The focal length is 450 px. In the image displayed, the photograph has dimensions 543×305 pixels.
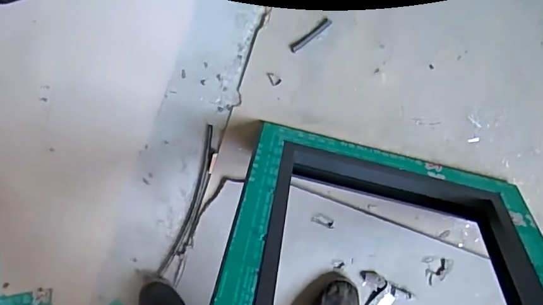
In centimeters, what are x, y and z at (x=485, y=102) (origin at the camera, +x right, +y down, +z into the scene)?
(39.1, -9.2, 82.4)

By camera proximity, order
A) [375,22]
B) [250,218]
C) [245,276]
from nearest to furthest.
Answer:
[245,276], [250,218], [375,22]

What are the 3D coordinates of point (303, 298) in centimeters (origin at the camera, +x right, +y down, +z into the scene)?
(6.1, 27.8, 85.7)

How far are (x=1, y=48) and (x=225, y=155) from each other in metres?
0.45

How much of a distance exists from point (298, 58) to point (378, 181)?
10.44 inches

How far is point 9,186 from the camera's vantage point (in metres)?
0.83

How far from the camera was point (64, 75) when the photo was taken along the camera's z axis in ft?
2.71

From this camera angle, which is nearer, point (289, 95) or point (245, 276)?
point (245, 276)

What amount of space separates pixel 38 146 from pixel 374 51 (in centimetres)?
63.8

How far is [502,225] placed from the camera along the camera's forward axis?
729 mm

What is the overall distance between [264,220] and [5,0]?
24.76 inches

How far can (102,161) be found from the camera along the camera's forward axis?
841 mm

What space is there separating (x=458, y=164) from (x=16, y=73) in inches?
32.73

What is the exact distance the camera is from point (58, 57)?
823 mm

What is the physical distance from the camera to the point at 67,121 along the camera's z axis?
2.728ft

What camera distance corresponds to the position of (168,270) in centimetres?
85.2

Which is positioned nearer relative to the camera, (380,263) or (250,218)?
(250,218)

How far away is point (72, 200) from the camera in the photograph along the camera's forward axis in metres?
0.85

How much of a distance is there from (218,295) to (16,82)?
23.39 inches

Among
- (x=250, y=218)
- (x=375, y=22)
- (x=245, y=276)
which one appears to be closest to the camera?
(x=245, y=276)

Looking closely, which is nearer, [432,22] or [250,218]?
[250,218]

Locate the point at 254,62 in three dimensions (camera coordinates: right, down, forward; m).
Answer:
(-0.030, -0.164, 0.816)

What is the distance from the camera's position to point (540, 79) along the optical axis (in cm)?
81.7
